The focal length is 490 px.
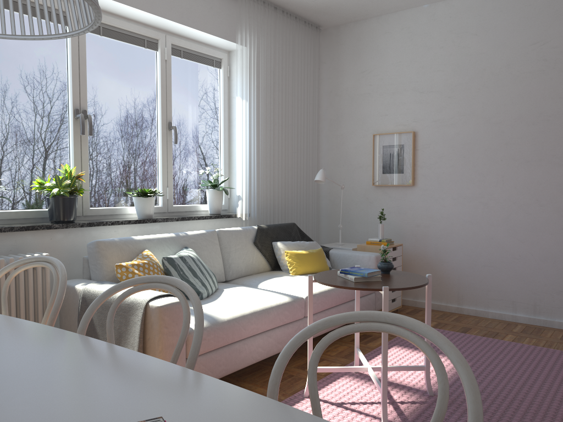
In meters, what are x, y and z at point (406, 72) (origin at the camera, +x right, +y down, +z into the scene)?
(1.22, -1.44, 4.78)

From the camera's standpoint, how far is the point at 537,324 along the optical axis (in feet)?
13.6

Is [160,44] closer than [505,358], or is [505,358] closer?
[505,358]

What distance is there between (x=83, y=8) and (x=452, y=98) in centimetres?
435

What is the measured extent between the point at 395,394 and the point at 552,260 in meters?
2.21

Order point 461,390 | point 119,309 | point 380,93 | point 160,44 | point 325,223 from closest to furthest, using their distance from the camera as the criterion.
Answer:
point 119,309, point 461,390, point 160,44, point 380,93, point 325,223

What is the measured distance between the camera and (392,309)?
4499 millimetres

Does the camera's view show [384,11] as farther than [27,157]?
Yes

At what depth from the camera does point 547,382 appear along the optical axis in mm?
2901

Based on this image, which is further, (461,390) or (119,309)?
(461,390)

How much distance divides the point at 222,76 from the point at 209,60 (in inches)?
7.6

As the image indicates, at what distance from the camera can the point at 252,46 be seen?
4.35 meters

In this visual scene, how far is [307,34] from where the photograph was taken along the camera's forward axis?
5.01 metres

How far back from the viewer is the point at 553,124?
4.03m

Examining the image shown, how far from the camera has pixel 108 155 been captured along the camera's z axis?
3638 mm

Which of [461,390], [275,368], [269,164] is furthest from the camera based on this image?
[269,164]

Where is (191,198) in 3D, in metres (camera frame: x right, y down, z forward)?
(-0.80, -0.19, 4.30)

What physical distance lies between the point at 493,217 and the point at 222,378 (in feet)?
9.23

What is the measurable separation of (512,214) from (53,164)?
3.70m

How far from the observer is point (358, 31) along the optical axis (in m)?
5.07

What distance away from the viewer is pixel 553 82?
4.01 metres

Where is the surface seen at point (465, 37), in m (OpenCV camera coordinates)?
(1.67, -1.65, 4.42)

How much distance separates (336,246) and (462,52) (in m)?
2.13
